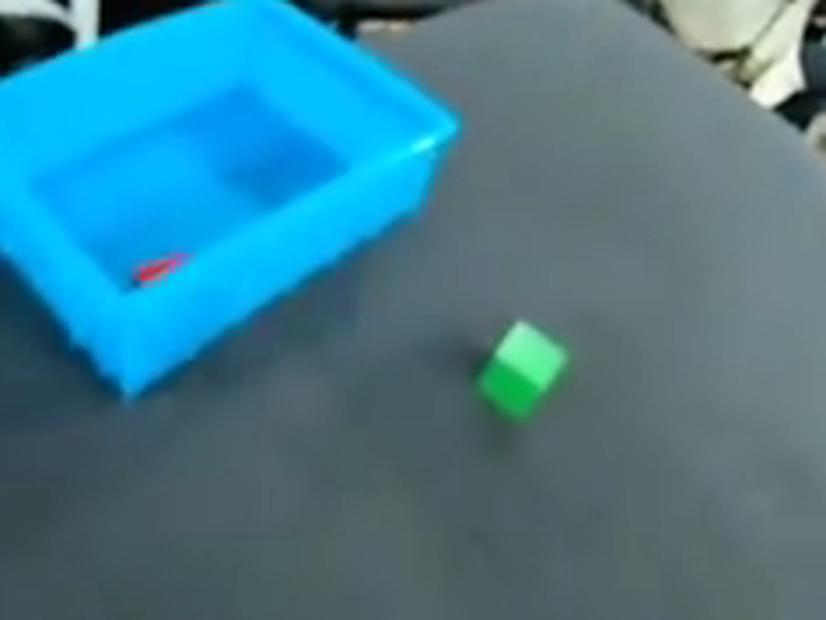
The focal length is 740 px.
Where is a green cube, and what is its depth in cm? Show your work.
Location: (526, 362)
Opposite edges: (497, 408), (545, 335)
Size in the image = sqrt((545 - 497)^2 + (408 - 335)^2) = 87 px
True size ≈ 4.5 cm
Distance from the camera = focal length * true size / size in the image = 740 * 4.5 / 87 = 38.3 cm
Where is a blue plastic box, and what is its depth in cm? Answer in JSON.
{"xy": [162, 173], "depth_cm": 39.8}
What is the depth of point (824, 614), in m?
0.370
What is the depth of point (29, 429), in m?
0.294
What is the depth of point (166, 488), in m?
0.300
